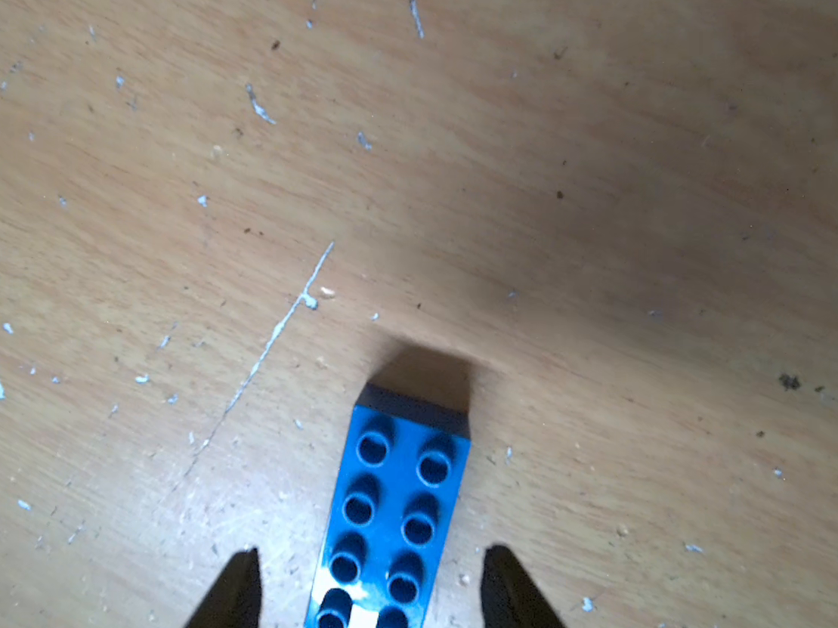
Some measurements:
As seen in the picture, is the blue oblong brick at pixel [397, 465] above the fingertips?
Yes.
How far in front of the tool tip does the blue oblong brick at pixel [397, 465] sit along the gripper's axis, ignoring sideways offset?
35 mm.
